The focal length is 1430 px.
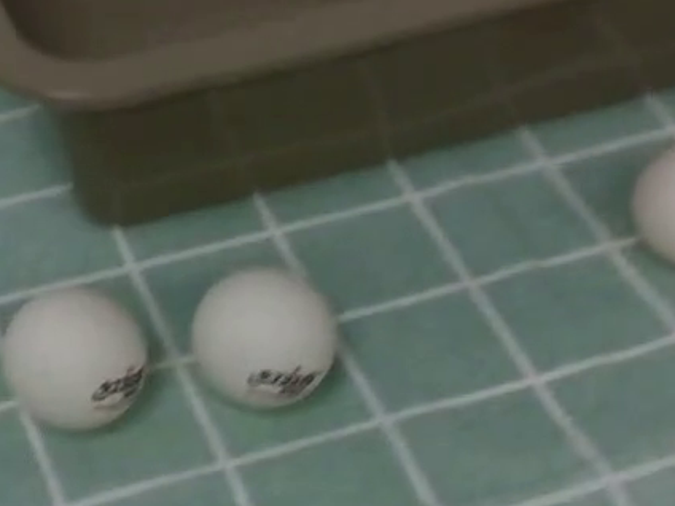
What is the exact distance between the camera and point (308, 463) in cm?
39.8

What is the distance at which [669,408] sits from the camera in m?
0.426

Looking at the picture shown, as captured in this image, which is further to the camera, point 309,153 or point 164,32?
point 164,32

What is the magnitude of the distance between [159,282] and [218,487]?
7.6 centimetres

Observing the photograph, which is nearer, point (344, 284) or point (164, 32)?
point (344, 284)

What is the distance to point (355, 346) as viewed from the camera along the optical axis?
429mm

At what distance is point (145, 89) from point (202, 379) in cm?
9.2

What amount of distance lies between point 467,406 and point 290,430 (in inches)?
2.03

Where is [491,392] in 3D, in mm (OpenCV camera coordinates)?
(44, 40, 423)

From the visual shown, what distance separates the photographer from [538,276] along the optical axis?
45.6cm

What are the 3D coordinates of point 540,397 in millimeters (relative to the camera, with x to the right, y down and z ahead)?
(58, 42, 424)

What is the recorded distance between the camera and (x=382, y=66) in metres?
0.420

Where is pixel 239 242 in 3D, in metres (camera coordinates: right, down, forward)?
(-0.030, -0.003, 0.452)

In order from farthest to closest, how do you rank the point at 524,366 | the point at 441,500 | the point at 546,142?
the point at 546,142, the point at 524,366, the point at 441,500

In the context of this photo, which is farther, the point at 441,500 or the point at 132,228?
the point at 132,228

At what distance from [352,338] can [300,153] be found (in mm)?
61

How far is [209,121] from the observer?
412mm

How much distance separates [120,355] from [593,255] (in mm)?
162

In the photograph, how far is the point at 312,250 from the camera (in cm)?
45.3

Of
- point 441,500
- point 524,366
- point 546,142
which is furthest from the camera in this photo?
point 546,142

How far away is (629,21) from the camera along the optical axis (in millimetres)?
455

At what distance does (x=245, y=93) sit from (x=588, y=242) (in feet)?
0.418

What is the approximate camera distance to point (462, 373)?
1.398 ft
